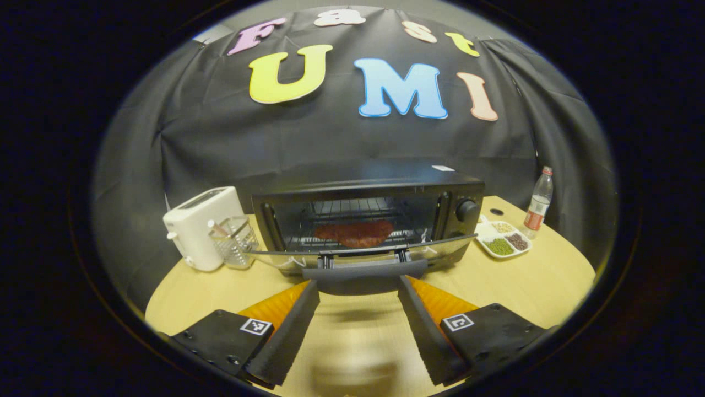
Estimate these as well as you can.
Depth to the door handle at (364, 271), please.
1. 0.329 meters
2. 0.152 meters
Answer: 2.
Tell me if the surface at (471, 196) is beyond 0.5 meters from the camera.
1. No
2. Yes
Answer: 1.
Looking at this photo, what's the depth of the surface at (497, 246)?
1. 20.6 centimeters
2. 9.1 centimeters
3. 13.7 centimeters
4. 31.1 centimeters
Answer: 4.
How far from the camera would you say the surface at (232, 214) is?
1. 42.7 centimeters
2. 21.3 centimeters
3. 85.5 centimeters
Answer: 1.
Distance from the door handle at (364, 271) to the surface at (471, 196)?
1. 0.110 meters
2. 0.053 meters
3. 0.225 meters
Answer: 3.
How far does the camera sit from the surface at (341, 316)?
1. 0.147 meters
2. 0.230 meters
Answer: 2.
